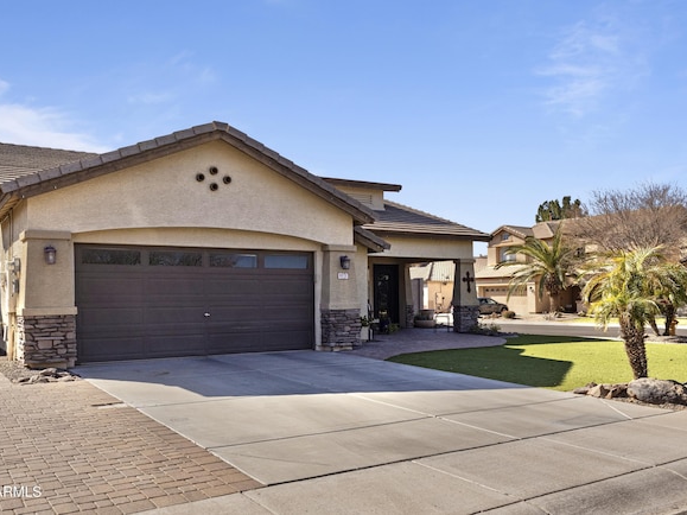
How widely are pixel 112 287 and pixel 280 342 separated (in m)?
4.38

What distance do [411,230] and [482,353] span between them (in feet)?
19.4

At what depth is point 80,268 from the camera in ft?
45.5

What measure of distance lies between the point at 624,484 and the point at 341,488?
2795 millimetres

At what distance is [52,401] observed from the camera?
32.5 ft

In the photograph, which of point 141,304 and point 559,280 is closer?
point 141,304

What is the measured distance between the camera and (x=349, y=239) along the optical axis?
1758 centimetres

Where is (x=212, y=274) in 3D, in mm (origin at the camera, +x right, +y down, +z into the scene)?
(-3075, 405, 15504)

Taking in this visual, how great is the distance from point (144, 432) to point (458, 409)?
4480mm

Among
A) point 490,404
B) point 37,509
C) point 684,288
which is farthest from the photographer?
point 684,288

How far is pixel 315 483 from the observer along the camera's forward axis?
20.4ft

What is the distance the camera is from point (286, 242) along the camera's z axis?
54.4ft

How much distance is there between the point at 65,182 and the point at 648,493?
11585 millimetres

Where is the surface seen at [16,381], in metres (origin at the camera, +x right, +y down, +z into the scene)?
(-5.84, 2.21, 11.69)

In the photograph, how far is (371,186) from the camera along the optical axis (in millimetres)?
25077

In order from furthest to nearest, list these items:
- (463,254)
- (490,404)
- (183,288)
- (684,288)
(463,254) > (183,288) > (684,288) > (490,404)

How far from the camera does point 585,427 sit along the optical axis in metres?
8.81

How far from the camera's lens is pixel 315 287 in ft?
56.2

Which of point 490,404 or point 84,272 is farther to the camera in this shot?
point 84,272

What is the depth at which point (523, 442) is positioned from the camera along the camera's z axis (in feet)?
26.2

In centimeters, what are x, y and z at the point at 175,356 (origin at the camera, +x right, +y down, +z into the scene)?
(-382, 225, 1492)

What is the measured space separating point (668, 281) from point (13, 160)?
16.5 m
